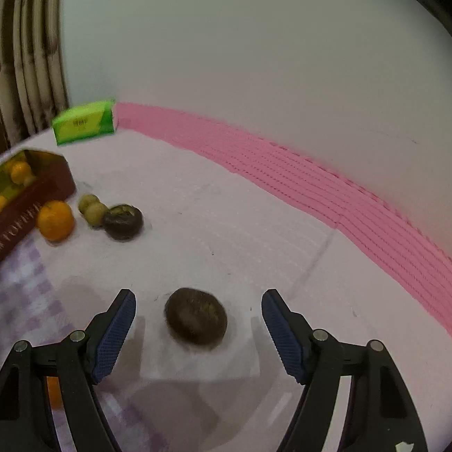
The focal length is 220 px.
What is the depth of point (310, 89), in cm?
24.7
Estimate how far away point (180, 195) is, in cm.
23.8
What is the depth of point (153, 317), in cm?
14.5
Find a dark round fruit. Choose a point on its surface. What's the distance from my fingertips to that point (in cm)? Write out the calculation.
Where the fingertips would meet: pixel (200, 295), depth ≈ 12.9 cm
Dark round fruit: pixel (195, 320), depth ≈ 11.8 cm
Ahead = object depth − fingertip depth = 11.8 − 12.9 = -1.1 cm
Right of the fingertips ≈ -0.3 cm
Down from the fingertips ≈ 1.2 cm
Straight-line distance = √(ahead² + right² + down²) = √((-1.1)² + (-0.3)² + 1.2²) = 1.7 cm
